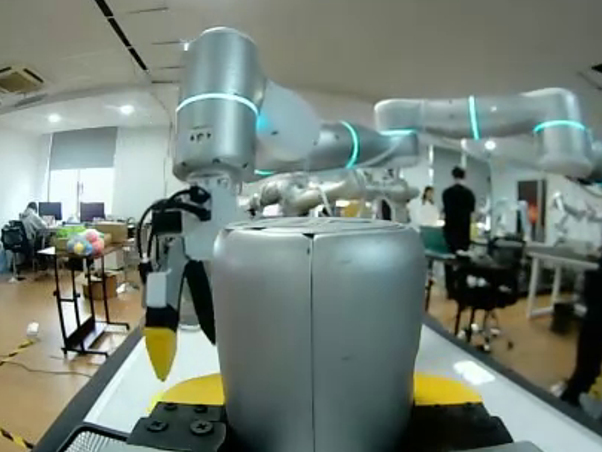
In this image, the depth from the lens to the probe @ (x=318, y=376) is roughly 0.06 m.
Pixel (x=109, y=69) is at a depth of 2.80 m.
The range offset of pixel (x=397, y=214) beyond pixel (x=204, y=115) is 1.83 m.
